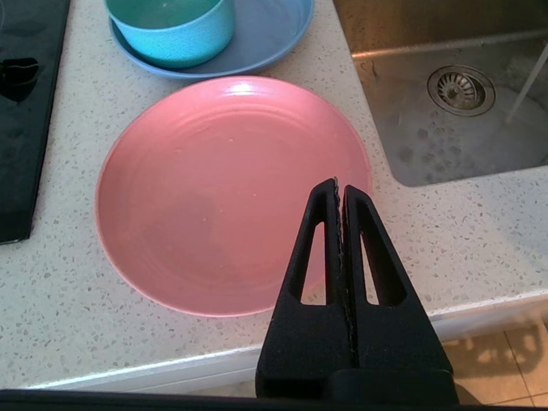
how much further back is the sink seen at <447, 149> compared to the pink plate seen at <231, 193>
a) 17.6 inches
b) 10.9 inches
b)
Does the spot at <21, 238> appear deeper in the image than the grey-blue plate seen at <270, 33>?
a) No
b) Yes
a)
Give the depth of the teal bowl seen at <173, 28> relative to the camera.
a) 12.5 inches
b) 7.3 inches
a)
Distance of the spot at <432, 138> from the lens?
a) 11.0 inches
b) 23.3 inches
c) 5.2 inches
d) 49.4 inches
b)
